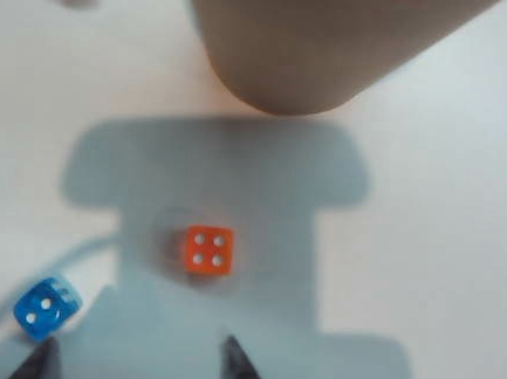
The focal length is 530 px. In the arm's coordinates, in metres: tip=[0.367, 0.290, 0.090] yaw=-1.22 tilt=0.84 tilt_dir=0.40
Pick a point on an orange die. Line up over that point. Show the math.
Orange die: pixel (209, 245)
Going straight down, the gripper lands at: (167, 320)
Offset right in the image ≈ 0.011 m
Offset up in the image ≈ 0.018 m
Image right, in the arm's axes = (cos(yaw), sin(yaw)) = (cos(-1.22), sin(-1.22)) = (0.344, -0.939)
Image up, in the arm's axes = (-sin(yaw), cos(yaw)) = (0.939, 0.344)
Move = offset right * image right + offset up * image up = 0.011 * (0.344, -0.939) + 0.018 * (0.939, 0.344) = (0.021, -0.004) m
New position = tip + move = (0.367, 0.290) + (0.021, -0.004) = (0.388, 0.286) m
Length of the move = sqrt(0.021^2 + (-0.004)^2) = 0.021 m
Lined up already (within 0.02 m)? 0.021 >= 0.02, so no
